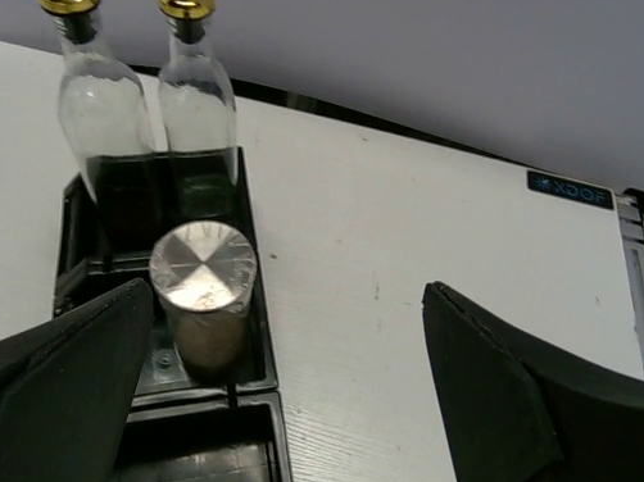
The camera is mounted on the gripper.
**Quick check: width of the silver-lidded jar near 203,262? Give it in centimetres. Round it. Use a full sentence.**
A grasp on the silver-lidded jar near 203,262 requires a jaw opening of about 6 cm.

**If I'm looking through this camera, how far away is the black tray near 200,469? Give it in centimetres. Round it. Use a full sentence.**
The picture puts the black tray near 200,469 at a depth of 40 cm.

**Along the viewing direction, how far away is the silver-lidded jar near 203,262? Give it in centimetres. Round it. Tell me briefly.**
The silver-lidded jar near 203,262 sits 33 cm from the camera.

